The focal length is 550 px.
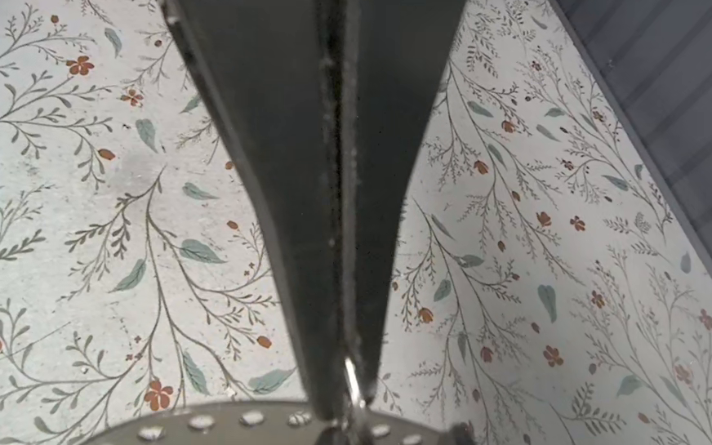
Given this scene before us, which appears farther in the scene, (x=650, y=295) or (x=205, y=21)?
(x=650, y=295)

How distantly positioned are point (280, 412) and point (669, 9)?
2.314 ft

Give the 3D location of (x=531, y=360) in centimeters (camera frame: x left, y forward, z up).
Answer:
(-13.7, 43.4, -9.8)

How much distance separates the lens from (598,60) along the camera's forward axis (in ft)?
2.378

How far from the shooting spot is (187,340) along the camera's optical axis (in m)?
0.362

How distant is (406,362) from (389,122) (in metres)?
0.343

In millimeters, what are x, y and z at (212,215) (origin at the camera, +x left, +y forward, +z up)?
(102, 408, 8)

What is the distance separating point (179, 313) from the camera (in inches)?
14.45

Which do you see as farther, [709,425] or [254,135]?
[709,425]

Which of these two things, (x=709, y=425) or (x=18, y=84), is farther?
(x=709, y=425)

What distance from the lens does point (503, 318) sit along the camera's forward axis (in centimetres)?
44.4

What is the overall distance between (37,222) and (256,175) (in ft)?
1.144

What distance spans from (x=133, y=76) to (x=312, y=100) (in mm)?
423

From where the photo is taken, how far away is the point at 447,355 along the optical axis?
41.3 cm

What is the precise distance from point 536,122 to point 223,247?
1.201ft

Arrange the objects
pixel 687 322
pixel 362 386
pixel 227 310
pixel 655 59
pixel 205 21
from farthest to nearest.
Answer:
pixel 655 59, pixel 687 322, pixel 227 310, pixel 362 386, pixel 205 21

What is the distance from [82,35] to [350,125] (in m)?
0.453

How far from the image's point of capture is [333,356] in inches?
3.39

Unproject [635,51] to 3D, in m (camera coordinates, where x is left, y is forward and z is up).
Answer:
(-0.363, 0.667, 0.209)

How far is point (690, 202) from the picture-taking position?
614mm

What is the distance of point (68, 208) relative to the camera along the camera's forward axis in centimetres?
37.7

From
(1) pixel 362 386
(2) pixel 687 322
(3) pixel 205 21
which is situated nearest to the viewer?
(3) pixel 205 21

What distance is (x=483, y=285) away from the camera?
45.4 centimetres
